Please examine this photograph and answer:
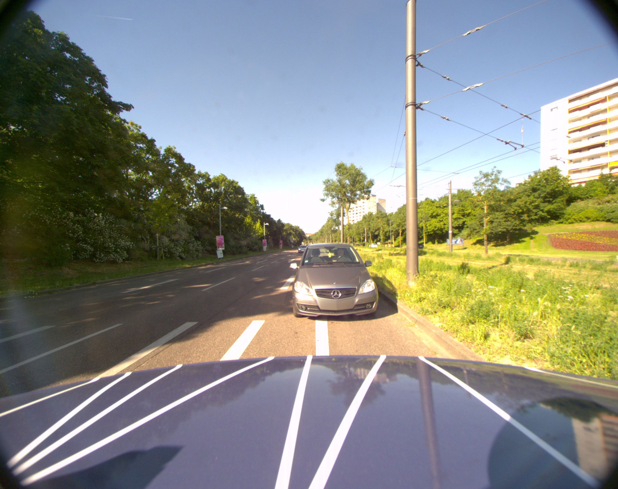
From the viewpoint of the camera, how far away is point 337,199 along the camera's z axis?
66.1 feet

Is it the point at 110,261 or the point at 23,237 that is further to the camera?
the point at 110,261

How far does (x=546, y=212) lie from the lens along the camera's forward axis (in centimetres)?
3515

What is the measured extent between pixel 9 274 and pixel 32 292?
132 inches

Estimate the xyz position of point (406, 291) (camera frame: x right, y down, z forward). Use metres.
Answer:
(2.72, 1.25, 6.11)

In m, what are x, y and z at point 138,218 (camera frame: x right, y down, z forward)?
(-15.89, -2.58, 20.07)

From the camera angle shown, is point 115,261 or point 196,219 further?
point 196,219

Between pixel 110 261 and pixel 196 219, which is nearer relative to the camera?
pixel 110 261

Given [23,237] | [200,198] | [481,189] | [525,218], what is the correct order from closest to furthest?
[23,237] → [481,189] → [200,198] → [525,218]

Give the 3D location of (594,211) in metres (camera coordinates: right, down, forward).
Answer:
(42.65, -5.24, 32.52)

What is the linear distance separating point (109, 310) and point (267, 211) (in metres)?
56.6

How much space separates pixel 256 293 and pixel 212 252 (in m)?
23.3

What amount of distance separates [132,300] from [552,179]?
5313 cm

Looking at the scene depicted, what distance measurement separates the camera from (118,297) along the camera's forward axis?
7.91 meters

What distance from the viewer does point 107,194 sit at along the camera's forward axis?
11.3m

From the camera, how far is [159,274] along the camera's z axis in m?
14.0

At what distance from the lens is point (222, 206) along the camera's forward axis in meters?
28.2

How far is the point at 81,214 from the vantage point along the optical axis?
1555 cm

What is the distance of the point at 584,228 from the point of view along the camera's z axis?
31.9 m

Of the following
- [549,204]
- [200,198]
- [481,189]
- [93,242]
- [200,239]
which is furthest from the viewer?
[549,204]

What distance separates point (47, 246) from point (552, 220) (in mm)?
59088

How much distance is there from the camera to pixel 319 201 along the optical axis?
20.8m

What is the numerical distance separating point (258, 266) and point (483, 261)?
1714 cm
